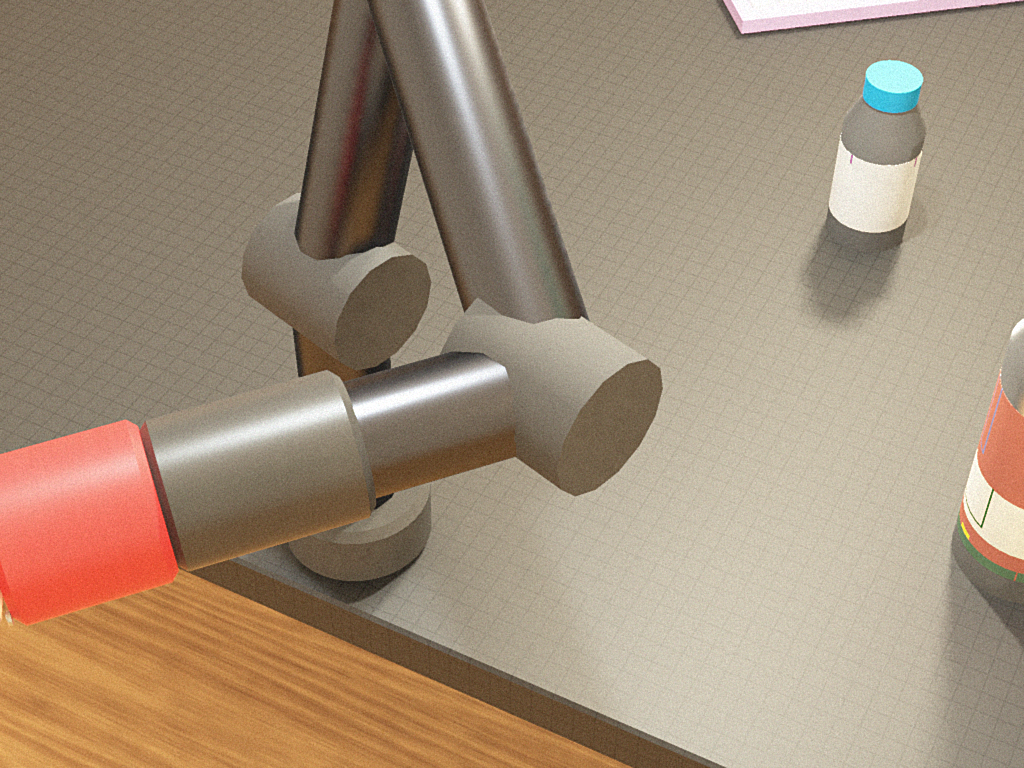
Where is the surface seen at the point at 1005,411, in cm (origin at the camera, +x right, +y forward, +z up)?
(21.4, 73.1, -1.2)

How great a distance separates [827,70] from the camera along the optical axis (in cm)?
109.7

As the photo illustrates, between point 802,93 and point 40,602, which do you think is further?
point 802,93

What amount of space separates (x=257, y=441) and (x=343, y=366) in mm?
173

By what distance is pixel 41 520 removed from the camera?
52.5cm

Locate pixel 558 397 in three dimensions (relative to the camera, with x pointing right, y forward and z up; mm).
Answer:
(15, 555, -4)

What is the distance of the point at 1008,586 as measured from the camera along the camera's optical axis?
785 mm

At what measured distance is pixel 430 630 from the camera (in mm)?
778

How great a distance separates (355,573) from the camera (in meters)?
0.789

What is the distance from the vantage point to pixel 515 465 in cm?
85.1

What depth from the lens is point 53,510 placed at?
0.526 meters

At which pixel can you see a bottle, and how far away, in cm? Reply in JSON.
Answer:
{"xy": [878, 160], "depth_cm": 92.3}

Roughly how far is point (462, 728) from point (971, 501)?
0.767 metres

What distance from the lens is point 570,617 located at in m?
0.784

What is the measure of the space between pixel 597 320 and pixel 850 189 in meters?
0.162

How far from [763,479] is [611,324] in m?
0.134

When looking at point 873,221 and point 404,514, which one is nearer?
point 404,514

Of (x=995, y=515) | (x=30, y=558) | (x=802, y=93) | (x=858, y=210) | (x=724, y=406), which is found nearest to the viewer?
(x=30, y=558)
